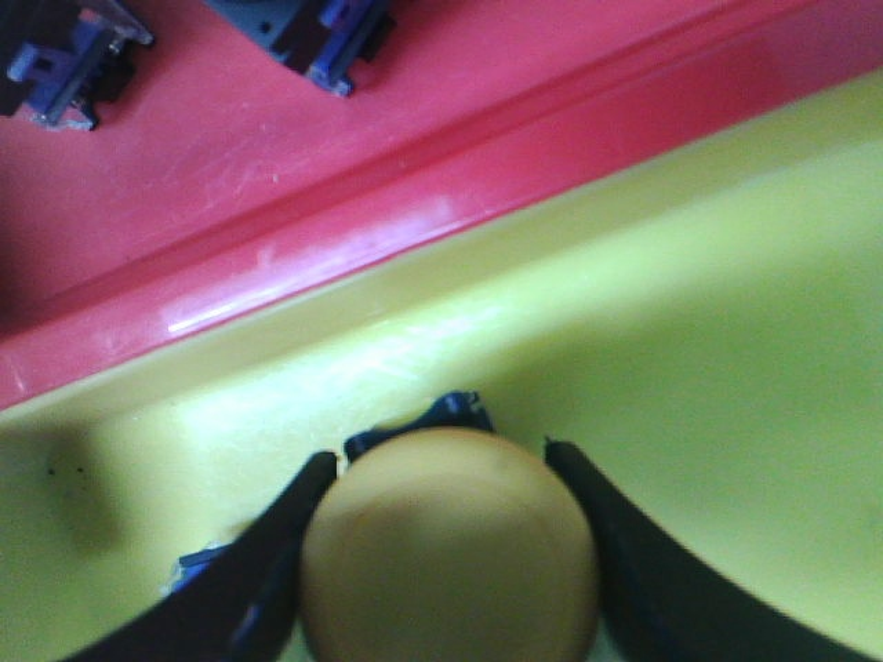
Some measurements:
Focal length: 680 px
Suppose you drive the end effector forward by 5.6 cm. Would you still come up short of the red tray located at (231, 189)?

Yes.

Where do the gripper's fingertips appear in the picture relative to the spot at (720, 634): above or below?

Above.

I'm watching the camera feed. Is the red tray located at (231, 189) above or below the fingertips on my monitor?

Above.

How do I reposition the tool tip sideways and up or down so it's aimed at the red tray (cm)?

Left 5.4 cm and up 4.1 cm.

